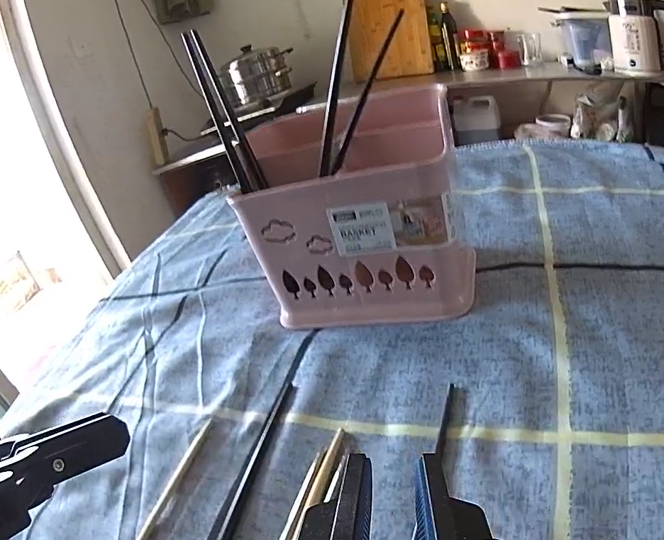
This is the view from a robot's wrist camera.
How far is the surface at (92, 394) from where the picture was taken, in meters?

0.347 meters or so.

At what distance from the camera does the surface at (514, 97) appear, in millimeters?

Somewhere near 1438 millimeters.

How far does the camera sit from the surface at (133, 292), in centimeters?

The surface at (133, 292) sits about 50.2 centimeters away.

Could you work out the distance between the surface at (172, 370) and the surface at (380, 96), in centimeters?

That's roughly 26.4 centimeters.

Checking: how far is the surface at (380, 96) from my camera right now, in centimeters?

Close to 31.0 centimeters.

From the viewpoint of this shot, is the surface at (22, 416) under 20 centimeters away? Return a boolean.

False

